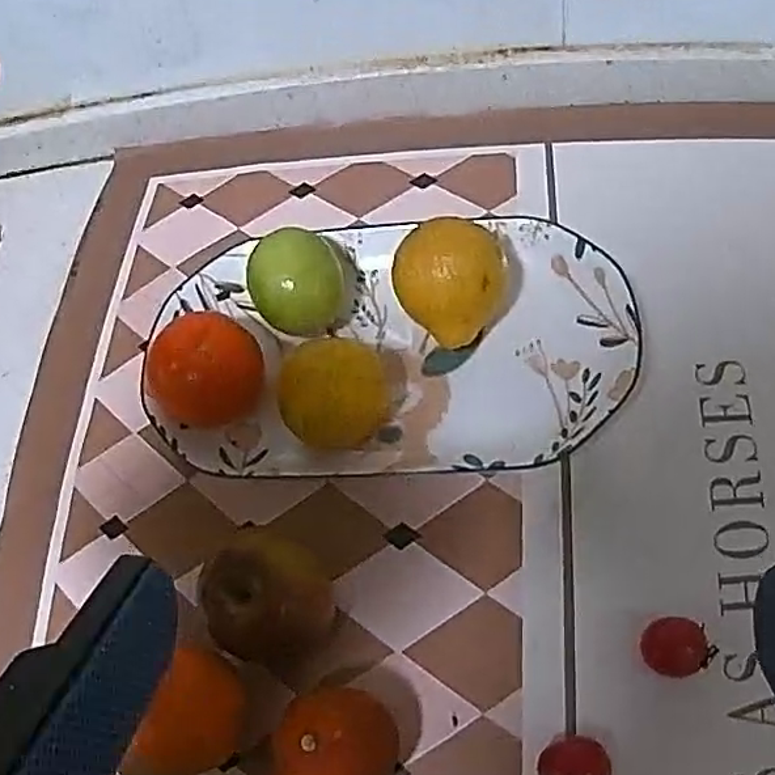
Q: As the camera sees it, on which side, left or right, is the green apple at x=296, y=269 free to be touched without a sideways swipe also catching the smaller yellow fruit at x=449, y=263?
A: left
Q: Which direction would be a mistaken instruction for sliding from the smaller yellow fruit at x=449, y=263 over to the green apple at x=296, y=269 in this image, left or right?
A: right
